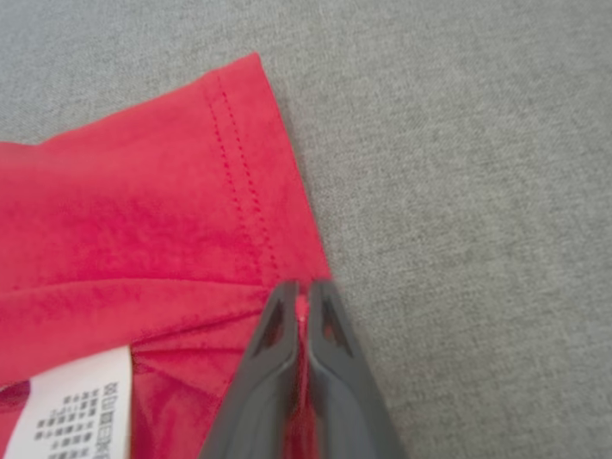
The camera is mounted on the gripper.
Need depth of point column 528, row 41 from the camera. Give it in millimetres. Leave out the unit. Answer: 122
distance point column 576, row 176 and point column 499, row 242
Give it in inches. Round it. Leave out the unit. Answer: 1
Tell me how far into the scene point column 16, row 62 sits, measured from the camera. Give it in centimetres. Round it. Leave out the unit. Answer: 15
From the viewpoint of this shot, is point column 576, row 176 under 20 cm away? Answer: Yes
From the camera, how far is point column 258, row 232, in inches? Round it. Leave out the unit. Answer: 4
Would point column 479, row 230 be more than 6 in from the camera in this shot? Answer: No
